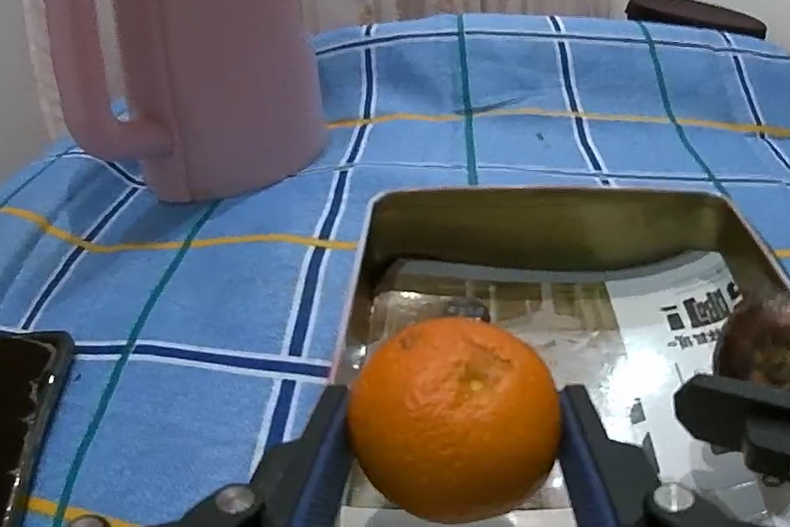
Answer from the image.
Input: Scanning upward from the bottom edge of the image, which of the tall pink jug or the dark fruit at [783, 345] do you hit first?
Output: the dark fruit
Input: If one arm comes in from the left edge of the photo and another from the right, which arm is farther from the tall pink jug, right or left?
Output: right
Input: If a laser pointer held at the tall pink jug put its dot on the orange at [457, 427], in which direction across the image was it shining, right or left?
Output: right
Input: To set a cup down as far from the gold metal tray at [547, 203] as possible, which side of the image should it go on, right or left?
Output: left
Input: Measuring in pixels up from the bottom edge of the photo, is the orange at [457, 427] at a lesser height than the tall pink jug?
Output: yes
Input: In the image, which direction should the dark fruit at [783, 345] be nudged to increase its distance from the orange at [457, 427], left or right?
Output: right
